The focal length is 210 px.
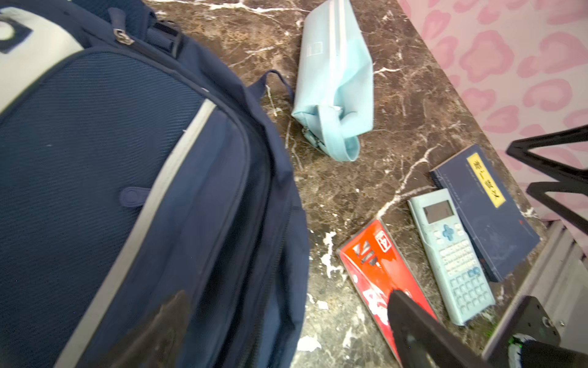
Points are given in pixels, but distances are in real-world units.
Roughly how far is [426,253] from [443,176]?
0.423ft

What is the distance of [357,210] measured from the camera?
28.2 centimetres

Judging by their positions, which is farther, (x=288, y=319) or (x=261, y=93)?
(x=261, y=93)

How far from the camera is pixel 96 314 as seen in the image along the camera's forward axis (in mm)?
133

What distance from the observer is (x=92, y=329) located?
0.131 metres

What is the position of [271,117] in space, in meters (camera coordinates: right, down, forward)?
(-0.021, -0.084, 0.282)

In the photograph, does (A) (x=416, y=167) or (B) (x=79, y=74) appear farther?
(A) (x=416, y=167)

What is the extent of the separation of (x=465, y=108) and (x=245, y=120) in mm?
490

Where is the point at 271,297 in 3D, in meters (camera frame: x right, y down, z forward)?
(-0.012, 0.088, 0.171)

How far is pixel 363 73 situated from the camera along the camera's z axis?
10.70 inches

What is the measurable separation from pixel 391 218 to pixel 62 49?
15.31 inches

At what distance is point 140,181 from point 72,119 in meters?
0.065

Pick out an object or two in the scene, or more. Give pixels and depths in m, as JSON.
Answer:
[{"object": "navy book", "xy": [483, 204], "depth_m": 0.348}]

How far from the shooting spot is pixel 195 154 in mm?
170

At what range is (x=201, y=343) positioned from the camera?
0.479 feet

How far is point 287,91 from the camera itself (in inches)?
11.74

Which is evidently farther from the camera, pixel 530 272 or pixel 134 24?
pixel 530 272

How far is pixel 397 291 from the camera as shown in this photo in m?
0.088
